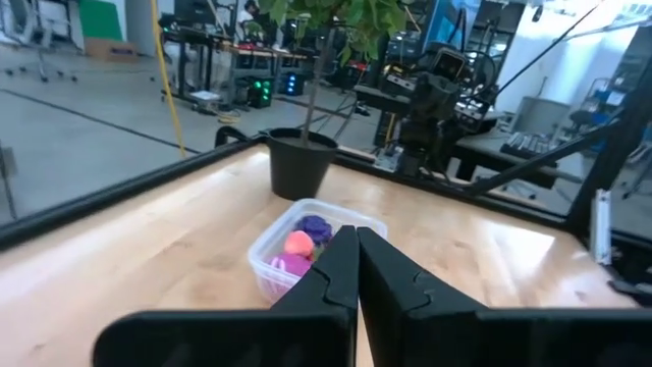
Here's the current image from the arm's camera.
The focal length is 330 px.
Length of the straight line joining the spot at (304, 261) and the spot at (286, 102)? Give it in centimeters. A string stretched from the spot at (304, 261) to the spot at (286, 102) would measure 525.8 centimeters.
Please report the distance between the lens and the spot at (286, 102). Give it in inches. The camera sees the spot at (286, 102) at a depth of 210.4 inches.
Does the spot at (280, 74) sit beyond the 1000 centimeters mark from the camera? no
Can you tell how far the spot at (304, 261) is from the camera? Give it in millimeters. The distance between the lens and the spot at (304, 261) is 327 millimeters.
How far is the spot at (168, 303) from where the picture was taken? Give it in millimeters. From where the picture was taken, the spot at (168, 303) is about 304 millimeters away.
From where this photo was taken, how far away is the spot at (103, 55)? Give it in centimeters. The estimated depth of the spot at (103, 55) from the camera is 520.4 centimeters.
